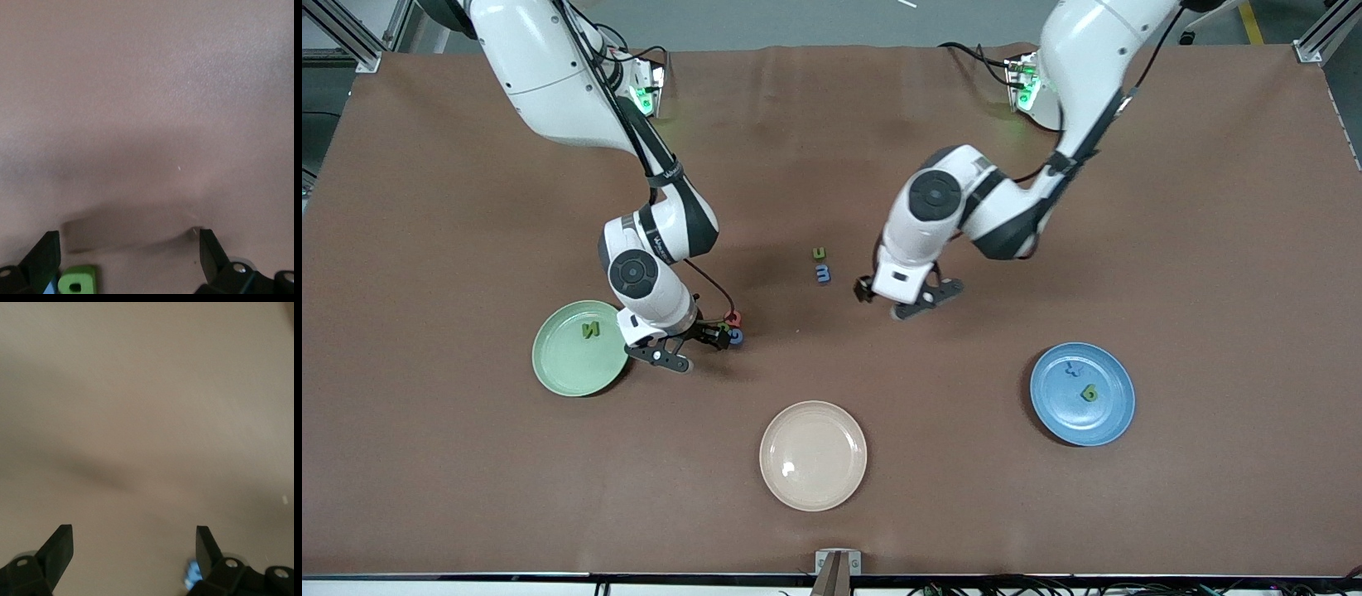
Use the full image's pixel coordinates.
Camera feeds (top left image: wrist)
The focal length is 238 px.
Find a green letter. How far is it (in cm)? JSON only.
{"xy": [78, 280], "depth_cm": 14.9}
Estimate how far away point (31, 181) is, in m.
0.149
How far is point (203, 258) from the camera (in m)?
0.136
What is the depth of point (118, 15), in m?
0.137
